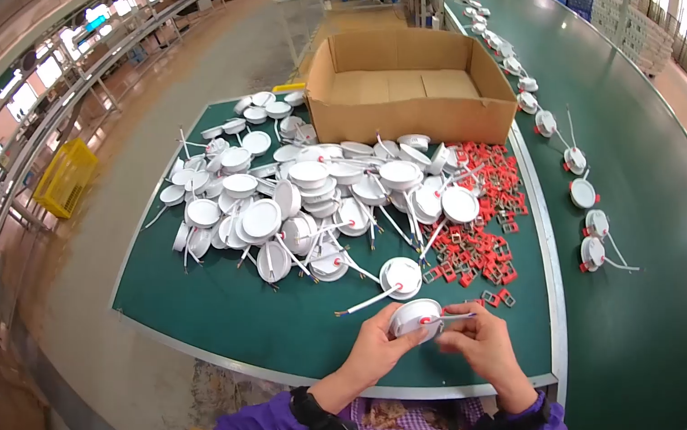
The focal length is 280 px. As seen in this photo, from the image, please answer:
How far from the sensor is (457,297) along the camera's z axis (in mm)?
431

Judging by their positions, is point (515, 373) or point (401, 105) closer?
point (515, 373)

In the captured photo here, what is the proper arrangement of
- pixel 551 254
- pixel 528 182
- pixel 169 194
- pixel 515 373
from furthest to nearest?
pixel 169 194
pixel 528 182
pixel 551 254
pixel 515 373

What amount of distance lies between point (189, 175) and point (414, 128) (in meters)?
0.555

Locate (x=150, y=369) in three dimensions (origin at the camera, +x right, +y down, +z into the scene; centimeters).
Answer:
(-108.3, 90.2, 112.3)

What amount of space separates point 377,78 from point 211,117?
0.559 meters

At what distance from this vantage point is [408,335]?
0.313m

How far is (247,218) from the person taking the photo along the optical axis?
47.1 cm

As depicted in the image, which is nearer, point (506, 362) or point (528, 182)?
point (506, 362)

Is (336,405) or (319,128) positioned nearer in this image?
(336,405)

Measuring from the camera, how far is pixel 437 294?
441mm

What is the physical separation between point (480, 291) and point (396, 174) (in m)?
0.259

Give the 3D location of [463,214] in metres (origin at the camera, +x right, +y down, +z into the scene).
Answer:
(0.215, 0.001, 0.468)

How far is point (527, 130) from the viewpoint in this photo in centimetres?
61.5

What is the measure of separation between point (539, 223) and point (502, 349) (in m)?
0.338

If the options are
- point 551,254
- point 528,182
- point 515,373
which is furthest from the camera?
point 528,182

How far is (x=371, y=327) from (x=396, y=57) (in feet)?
2.576

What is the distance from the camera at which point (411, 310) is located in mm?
318

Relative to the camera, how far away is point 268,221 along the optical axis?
0.464 metres

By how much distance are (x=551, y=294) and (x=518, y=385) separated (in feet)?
0.819

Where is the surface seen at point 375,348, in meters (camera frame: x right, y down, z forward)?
(0.038, 0.157, 0.300)

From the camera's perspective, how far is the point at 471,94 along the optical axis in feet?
2.268

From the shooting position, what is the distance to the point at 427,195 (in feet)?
1.596
